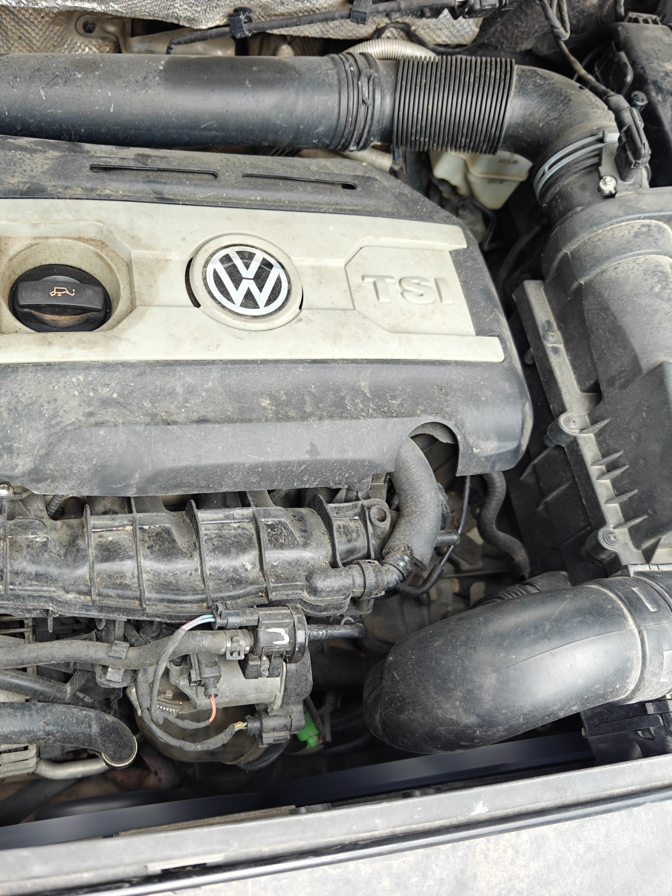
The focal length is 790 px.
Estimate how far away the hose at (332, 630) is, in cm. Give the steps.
Endpoints: (306, 632), (366, 631)
Actual size ≈ 4.6 cm
Apparent size = √((366 - 306)² + (632 - 631)²) = 60 px
Distance = focal length · actual size / apparent size = 790 · 4.6 / 60 = 60.6 cm
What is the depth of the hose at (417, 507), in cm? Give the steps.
Endpoints: (418, 447), (405, 576)
Actual size ≈ 9.9 cm
Apparent size = √((418 - 405)² + (576 - 447)²) = 130 px
Distance = focal length · actual size / apparent size = 790 · 9.9 / 130 = 60.2 cm
